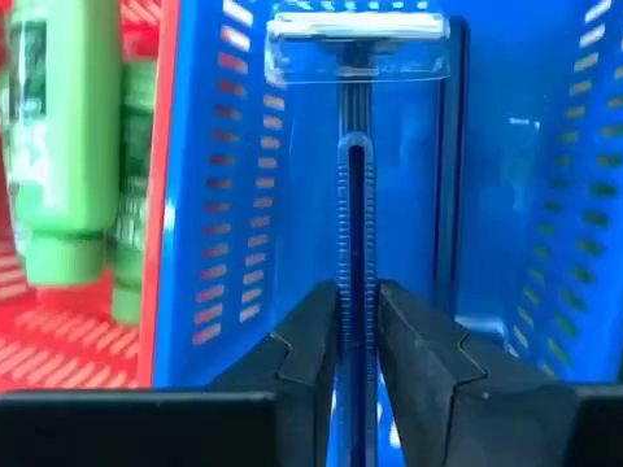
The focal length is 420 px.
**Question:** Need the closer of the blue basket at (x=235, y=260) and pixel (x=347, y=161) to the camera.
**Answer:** In this photo, of the blue basket at (x=235, y=260) and pixel (x=347, y=161), the one closer to the camera is pixel (x=347, y=161).

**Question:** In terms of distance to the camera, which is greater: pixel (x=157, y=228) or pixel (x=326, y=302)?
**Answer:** Comparing pixel (x=157, y=228) with pixel (x=326, y=302), the object at greater depth is pixel (x=157, y=228).

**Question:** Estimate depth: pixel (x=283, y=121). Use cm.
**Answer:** The range from the camera to pixel (x=283, y=121) is 16 cm.

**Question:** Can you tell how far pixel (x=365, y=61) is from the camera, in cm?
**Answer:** The range from the camera to pixel (x=365, y=61) is 9 cm.

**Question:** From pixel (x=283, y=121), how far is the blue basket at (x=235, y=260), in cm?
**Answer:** The distance from pixel (x=283, y=121) to the blue basket at (x=235, y=260) is 5 cm.

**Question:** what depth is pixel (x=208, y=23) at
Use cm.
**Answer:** Along the camera's viewing axis, pixel (x=208, y=23) is 11 cm out.

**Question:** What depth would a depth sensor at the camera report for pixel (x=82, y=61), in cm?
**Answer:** In camera coordinates, pixel (x=82, y=61) has a depth of 13 cm.

